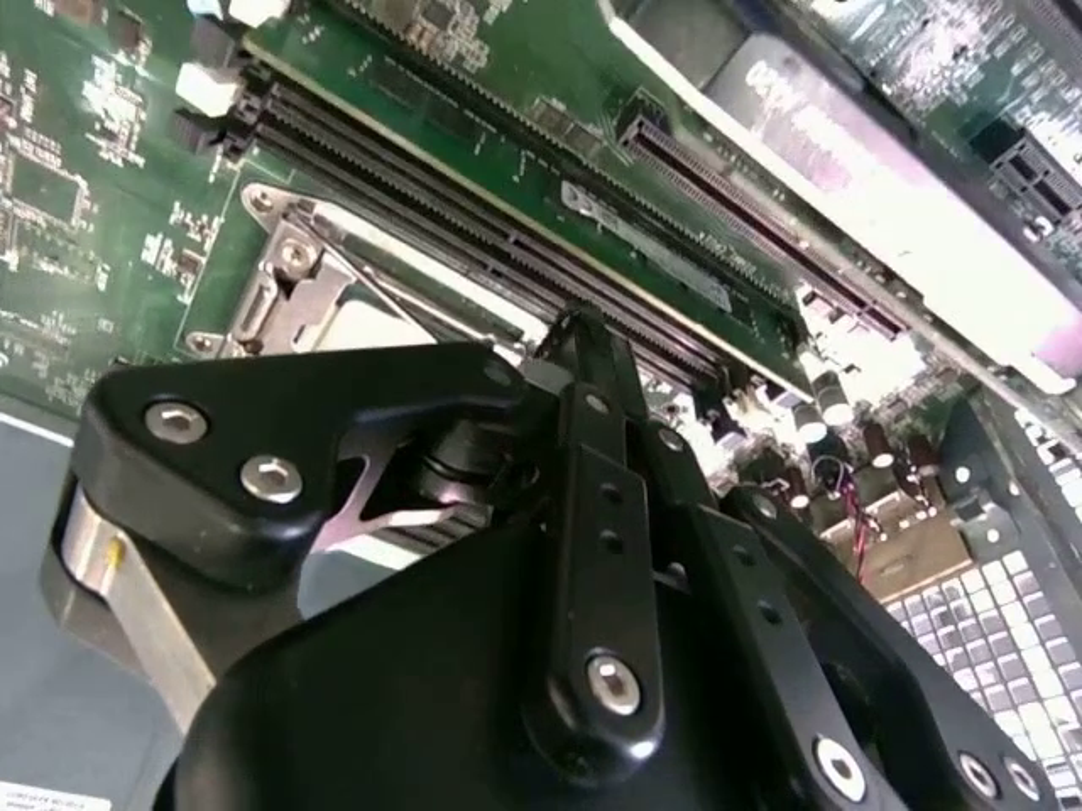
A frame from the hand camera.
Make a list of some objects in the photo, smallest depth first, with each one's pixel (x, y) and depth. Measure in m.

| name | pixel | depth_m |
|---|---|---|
| white plastic connector | [208, 92] | 0.125 |
| black expansion slot | [644, 141] | 0.136 |
| black expansion slot | [401, 193] | 0.156 |
| silver metal bracket | [320, 262] | 0.166 |
| cylindrical capacitor | [834, 406] | 0.189 |
| cylindrical capacitor | [810, 426] | 0.195 |
| cylindrical capacitor | [878, 446] | 0.200 |
| cylindrical capacitor | [922, 455] | 0.203 |
| cylindrical capacitor | [797, 492] | 0.214 |

